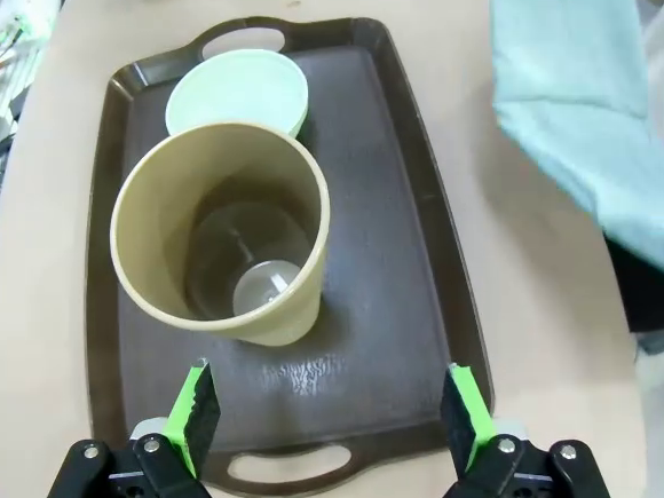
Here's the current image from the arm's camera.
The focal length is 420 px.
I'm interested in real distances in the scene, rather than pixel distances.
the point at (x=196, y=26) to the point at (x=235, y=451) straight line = 43.5 centimeters
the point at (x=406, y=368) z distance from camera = 28.1 centimeters
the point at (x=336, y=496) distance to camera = 25.3 centimeters
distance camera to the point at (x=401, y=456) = 24.0 centimeters
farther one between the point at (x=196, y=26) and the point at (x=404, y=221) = the point at (x=196, y=26)
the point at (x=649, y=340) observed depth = 110.1 centimeters
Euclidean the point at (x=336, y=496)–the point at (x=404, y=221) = 20.9 centimeters
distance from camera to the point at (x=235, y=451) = 26.5 centimeters
